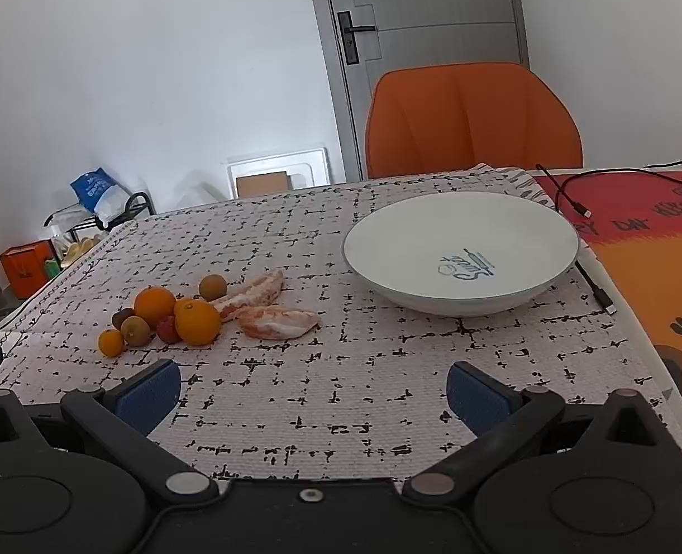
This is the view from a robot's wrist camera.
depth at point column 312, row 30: 1.532 meters
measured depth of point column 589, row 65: 1.032 meters
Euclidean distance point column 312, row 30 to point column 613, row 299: 1.669 meters
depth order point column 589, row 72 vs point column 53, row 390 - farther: point column 589, row 72
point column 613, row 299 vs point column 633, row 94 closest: point column 613, row 299
